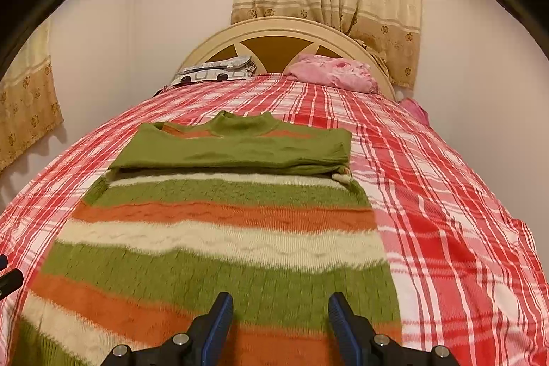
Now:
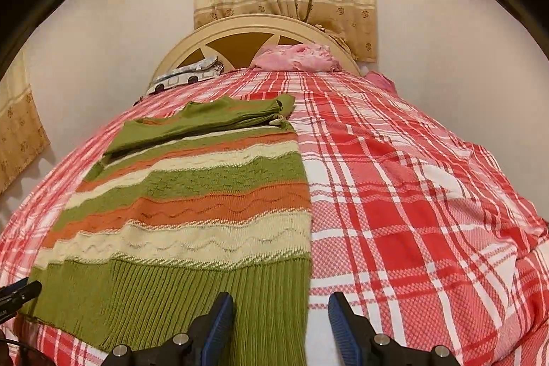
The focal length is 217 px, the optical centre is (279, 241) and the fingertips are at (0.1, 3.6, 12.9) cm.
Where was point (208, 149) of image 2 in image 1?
[259, 219]
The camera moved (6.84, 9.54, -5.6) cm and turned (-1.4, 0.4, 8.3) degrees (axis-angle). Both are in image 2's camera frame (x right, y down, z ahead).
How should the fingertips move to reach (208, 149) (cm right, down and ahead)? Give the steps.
Same point in image 1: (259, 219)
Lens distortion: too large to triangulate
Depth by eye ≈ 25.2 cm
Right of the camera ≈ -9.1 cm
Down from the camera ≈ -11.8 cm
Offset = (right, down, depth) - fingertips = (-9.1, -11.8, 25.2) - (0.1, 3.6, 12.9) = (-9.2, -15.4, 12.3) cm
Between the fingers? no
